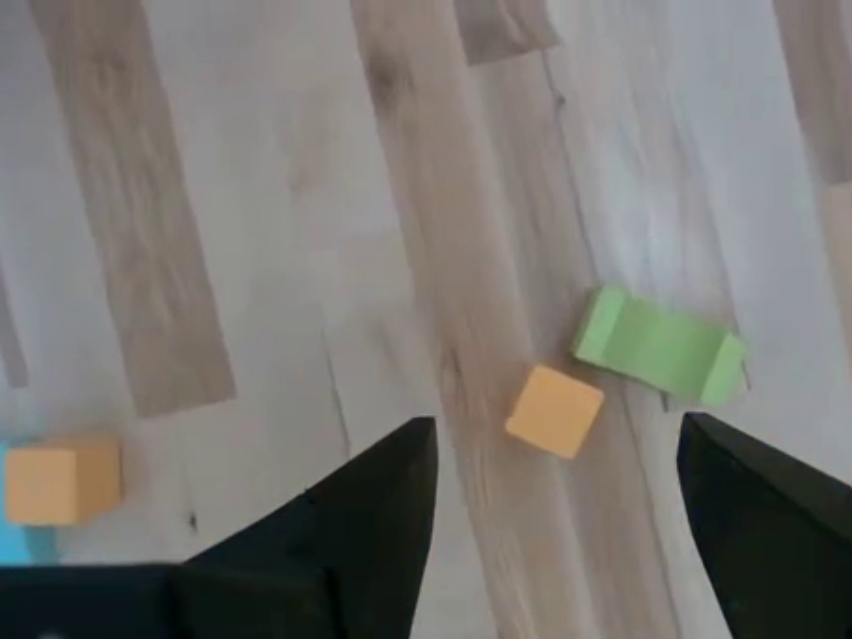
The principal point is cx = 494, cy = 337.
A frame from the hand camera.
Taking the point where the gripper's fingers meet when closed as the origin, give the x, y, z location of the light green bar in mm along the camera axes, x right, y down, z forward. (52, -14, 138)
